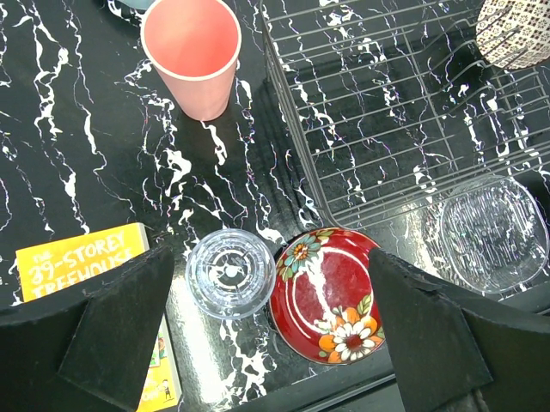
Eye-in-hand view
(1) What horizontal direction in the frame should the salmon-pink cup be shifted so that it lines up with the gripper?
Solution: Right.
(2) To reach the salmon-pink cup, does the red floral bowl at [325, 315] need to go left or right, judging by the image?
Solution: Left.
(3) which way does the red floral bowl at [325, 315] move in the image to get to the salmon-pink cup, up or down?
Solution: Up.
